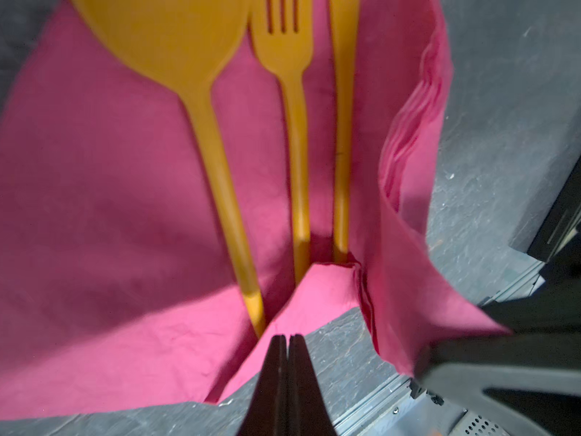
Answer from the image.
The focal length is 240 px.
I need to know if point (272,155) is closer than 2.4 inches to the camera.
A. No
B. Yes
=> A
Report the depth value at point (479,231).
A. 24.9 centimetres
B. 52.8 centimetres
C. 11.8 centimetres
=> A
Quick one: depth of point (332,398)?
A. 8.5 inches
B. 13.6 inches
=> A
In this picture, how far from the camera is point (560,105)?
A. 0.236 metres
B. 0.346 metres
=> A
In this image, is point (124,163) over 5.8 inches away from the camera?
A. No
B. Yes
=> A
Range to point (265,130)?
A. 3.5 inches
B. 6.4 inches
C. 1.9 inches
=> A
